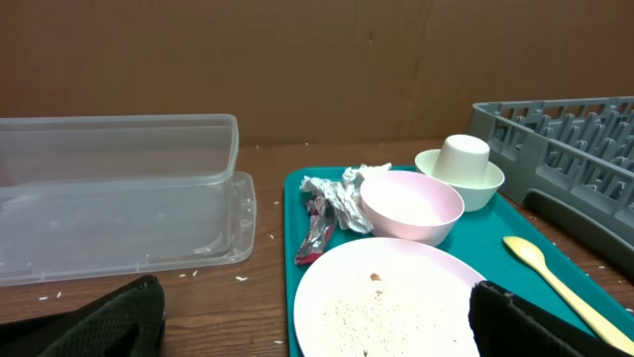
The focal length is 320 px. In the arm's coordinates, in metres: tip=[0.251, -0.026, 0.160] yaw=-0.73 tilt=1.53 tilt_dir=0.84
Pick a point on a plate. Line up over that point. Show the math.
Plate: pixel (383, 291)
Going straight down, the gripper lands: below the image
Offset right in the image ≈ 0.072 m
Offset up in the image ≈ 0.150 m
Image right, in the arm's axes = (cos(yaw), sin(yaw)) = (cos(-0.73), sin(-0.73)) = (0.745, -0.667)
Image up, in the arm's axes = (-sin(yaw), cos(yaw)) = (0.667, 0.745)
Move = offset right × image right + offset up × image up = 0.072 × (0.745, -0.667) + 0.150 × (0.667, 0.745) = (0.154, 0.064) m
Target = tip + move = (0.251, -0.026) + (0.154, 0.064) = (0.405, 0.038) m
Distance to move = √(0.154² + 0.064²) = 0.167 m
Already lined up (within 0.02 m)? 0.167 ≥ 0.02, so no
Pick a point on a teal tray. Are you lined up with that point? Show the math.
Teal tray: pixel (472, 243)
Going straight down, the gripper lands: below the image
Offset right in the image ≈ 0.193 m
Offset up in the image ≈ 0.233 m
Image right, in the arm's axes = (cos(yaw), sin(yaw)) = (cos(-0.73), sin(-0.73)) = (0.745, -0.667)
Image up, in the arm's axes = (-sin(yaw), cos(yaw)) = (0.667, 0.745)
Move = offset right × image right + offset up × image up = 0.193 × (0.745, -0.667) + 0.233 × (0.667, 0.745) = (0.299, 0.045) m
Target = tip + move = (0.251, -0.026) + (0.299, 0.045) = (0.550, 0.019) m
Distance to move = √(0.299² + 0.045²) = 0.302 m
Lined up (within 0.02 m)? 0.302 ≥ 0.02, so no
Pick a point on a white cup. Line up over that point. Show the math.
White cup: pixel (463, 158)
Going straight down, the gripper lands: below the image
Offset right in the image ≈ 0.193 m
Offset up in the image ≈ 0.312 m
Image right, in the arm's axes = (cos(yaw), sin(yaw)) = (cos(-0.73), sin(-0.73)) = (0.745, -0.667)
Image up, in the arm's axes = (-sin(yaw), cos(yaw)) = (0.667, 0.745)
Move = offset right × image right + offset up × image up = 0.193 × (0.745, -0.667) + 0.312 × (0.667, 0.745) = (0.352, 0.104) m
Target = tip + move = (0.251, -0.026) + (0.352, 0.104) = (0.603, 0.078) m
Distance to move = √(0.352² + 0.104²) = 0.367 m
Already lined up (within 0.02 m)? 0.367 ≥ 0.02, so no
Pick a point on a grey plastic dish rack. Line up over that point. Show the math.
Grey plastic dish rack: pixel (578, 155)
Going straight down, the gripper lands: below the image
Offset right in the image ≈ 0.319 m
Offset up in the image ≈ 0.288 m
Image right, in the arm's axes = (cos(yaw), sin(yaw)) = (cos(-0.73), sin(-0.73)) = (0.745, -0.667)
Image up, in the arm's axes = (-sin(yaw), cos(yaw)) = (0.667, 0.745)
Move = offset right × image right + offset up × image up = 0.319 × (0.745, -0.667) + 0.288 × (0.667, 0.745) = (0.430, 0.002) m
Target = tip + move = (0.251, -0.026) + (0.430, 0.002) = (0.681, -0.024) m
Distance to move = √(0.430² + 0.002²) = 0.430 m
Already lined up (within 0.02 m)? 0.430 ≥ 0.02, so no
